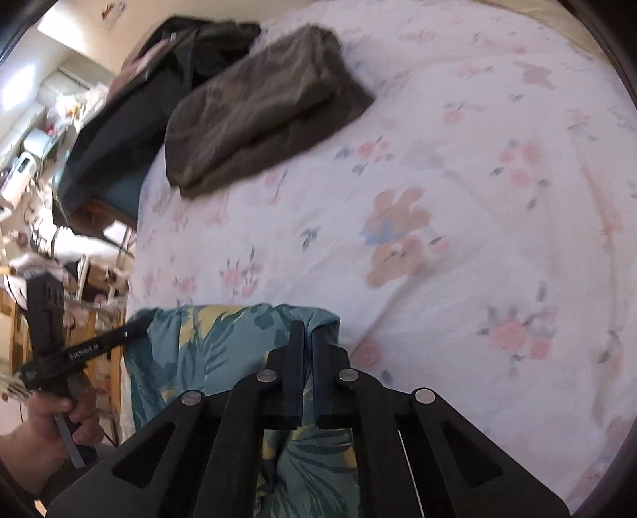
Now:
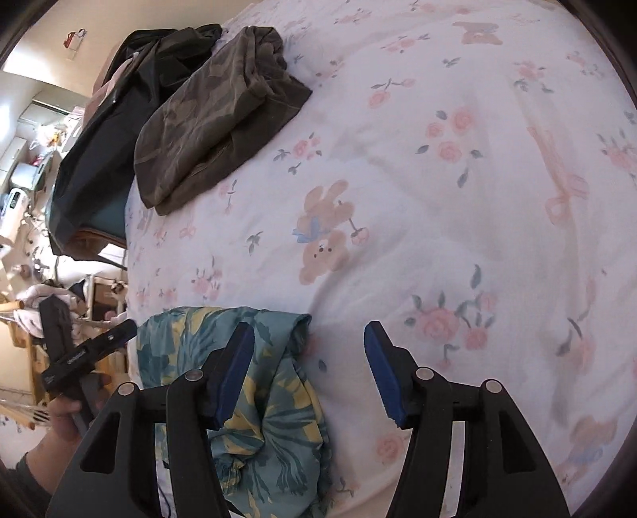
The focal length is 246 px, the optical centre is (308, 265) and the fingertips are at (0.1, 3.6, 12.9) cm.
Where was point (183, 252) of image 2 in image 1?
[210, 240]
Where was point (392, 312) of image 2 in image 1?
[467, 322]
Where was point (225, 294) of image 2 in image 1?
[264, 290]
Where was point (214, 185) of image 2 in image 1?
[255, 173]
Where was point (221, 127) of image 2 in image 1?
[280, 113]
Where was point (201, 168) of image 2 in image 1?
[245, 153]
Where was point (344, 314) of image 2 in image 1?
[418, 322]
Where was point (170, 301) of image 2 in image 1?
[187, 291]
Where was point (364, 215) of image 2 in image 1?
[441, 225]
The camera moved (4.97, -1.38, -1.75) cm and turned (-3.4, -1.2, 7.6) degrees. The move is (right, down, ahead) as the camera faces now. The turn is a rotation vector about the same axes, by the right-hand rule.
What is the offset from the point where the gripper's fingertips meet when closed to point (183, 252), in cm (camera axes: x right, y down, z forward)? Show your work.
In image 1: (210, 240)
Lens distortion: too large to triangulate
Estimated depth ≈ 29.4 cm
Right of the camera ≈ -16.5 cm
Down from the camera ≈ -1.8 cm
From the fingertips = (right, down, depth) − fingertips = (-16.5, -1.8, 29.4) − (0.1, 3.6, 12.9) = (-16.6, -5.4, 16.5) cm
Is that point where the fingertips would close? no
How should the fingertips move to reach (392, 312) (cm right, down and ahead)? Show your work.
In image 1: (467, 322)
Lens distortion: too large to triangulate
Estimated depth ≈ 13.5 cm
Right of the camera ≈ 4.9 cm
Down from the camera ≈ 2.7 cm
From the fingertips = (right, down, depth) − fingertips = (4.9, 2.7, 13.5) − (0.1, 3.6, 12.9) = (4.8, -0.9, 0.6) cm
Is that point where the fingertips would close? maybe
